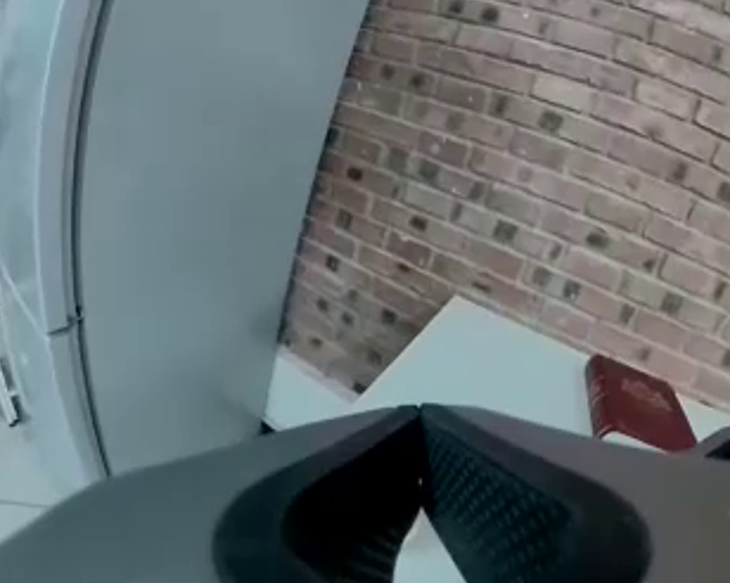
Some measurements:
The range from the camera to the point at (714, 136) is 42.1 centimetres.
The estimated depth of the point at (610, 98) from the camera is 49.8 centimetres.
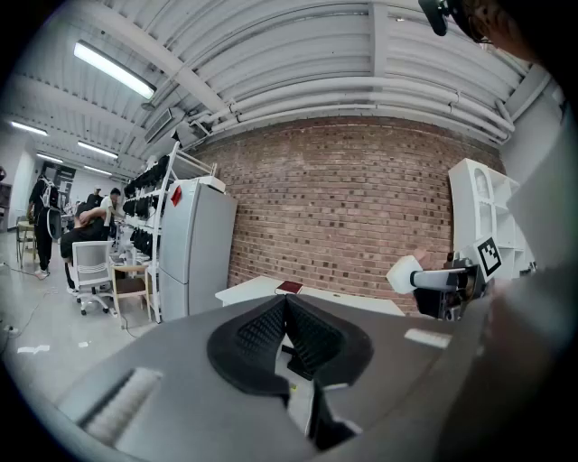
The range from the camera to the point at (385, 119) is 106.9 centimetres.
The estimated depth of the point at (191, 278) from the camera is 97.3 centimetres.
